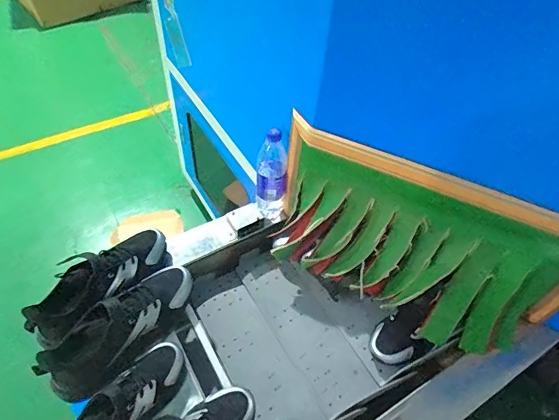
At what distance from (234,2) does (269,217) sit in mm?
796

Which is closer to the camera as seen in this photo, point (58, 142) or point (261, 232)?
point (261, 232)

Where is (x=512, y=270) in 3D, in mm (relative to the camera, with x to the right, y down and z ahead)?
(416, 107, 728)

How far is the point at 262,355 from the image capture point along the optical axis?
2.736ft

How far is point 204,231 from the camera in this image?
92.0 centimetres

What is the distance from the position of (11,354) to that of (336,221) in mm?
1707

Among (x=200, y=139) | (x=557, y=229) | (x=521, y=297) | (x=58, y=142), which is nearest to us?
(x=557, y=229)

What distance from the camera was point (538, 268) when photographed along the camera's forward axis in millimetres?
710

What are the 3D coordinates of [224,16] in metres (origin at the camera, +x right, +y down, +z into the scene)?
(-0.186, -0.648, 1.366)

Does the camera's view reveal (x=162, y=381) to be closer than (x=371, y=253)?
Yes

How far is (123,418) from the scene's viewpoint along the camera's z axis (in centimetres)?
62.2

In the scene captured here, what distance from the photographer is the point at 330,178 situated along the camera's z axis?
816 millimetres

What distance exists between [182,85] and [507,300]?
4.057 ft

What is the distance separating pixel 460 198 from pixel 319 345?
0.404 meters

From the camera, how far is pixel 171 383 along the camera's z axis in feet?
2.240

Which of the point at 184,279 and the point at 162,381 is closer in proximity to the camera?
the point at 162,381

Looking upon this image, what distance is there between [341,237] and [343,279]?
0.306ft

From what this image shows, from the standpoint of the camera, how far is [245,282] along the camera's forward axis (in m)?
0.934

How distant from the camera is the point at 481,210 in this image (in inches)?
28.06

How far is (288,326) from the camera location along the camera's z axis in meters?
0.872

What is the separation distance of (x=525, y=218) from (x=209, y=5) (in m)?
1.117

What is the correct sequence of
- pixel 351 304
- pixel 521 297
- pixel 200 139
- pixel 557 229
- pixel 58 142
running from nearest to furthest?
pixel 557 229
pixel 521 297
pixel 351 304
pixel 200 139
pixel 58 142

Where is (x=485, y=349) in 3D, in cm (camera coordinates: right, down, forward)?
(40.0, 27.1, 79.2)
